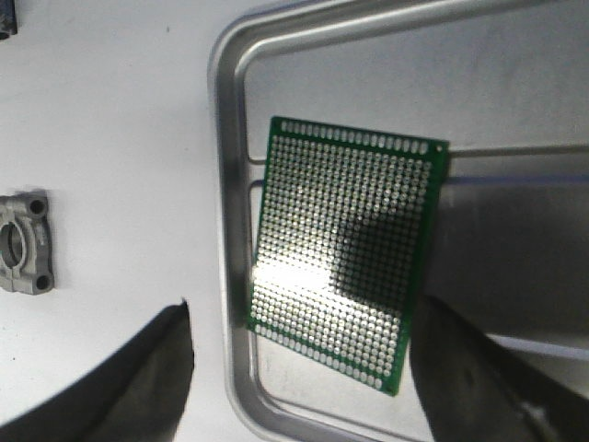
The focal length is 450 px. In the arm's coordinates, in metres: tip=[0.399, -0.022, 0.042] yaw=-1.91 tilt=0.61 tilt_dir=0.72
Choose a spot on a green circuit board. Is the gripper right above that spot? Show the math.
Green circuit board: at (351, 195)
Spot straight below the gripper: (357, 302)
Offset right in the image ≈ -0.002 m
Offset up in the image ≈ 0.034 m
Image right, in the arm's axes = (cos(yaw), sin(yaw)) = (cos(-1.91), sin(-1.91)) = (-0.333, -0.943)
Image up, in the arm's axes = (-sin(yaw), cos(yaw)) = (0.943, -0.333)
Move = offset right × image right + offset up × image up = -0.002 × (-0.333, -0.943) + 0.034 × (0.943, -0.333) = (0.033, -0.009) m
New position = tip + move = (0.399, -0.022) + (0.033, -0.009) = (0.432, -0.031) m
Length of the move = √(0.033² + (-0.009)²) = 0.034 m
Lined up (within 0.02 m)? 0.034 ≥ 0.02, so no
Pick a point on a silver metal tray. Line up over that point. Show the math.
Silver metal tray: at (483, 75)
Spot straight below the gripper: (357, 302)
Offset right in the image ≈ 0.037 m
Offset up in the image ≈ 0.065 m
Image right, in the arm's axes = (cos(yaw), sin(yaw)) = (cos(-1.91), sin(-1.91)) = (-0.333, -0.943)
Image up, in the arm's axes = (-sin(yaw), cos(yaw)) = (0.943, -0.333)
Move = offset right × image right + offset up × image up = 0.037 × (-0.333, -0.943) + 0.065 × (0.943, -0.333) = (0.049, -0.057) m
New position = tip + move = (0.399, -0.022) + (0.049, -0.057) = (0.448, -0.079) m
Length of the move = √(0.049² + (-0.057)²) = 0.075 m
Lined up to begin with (within 0.02 m)? 0.075 ≥ 0.02, so no
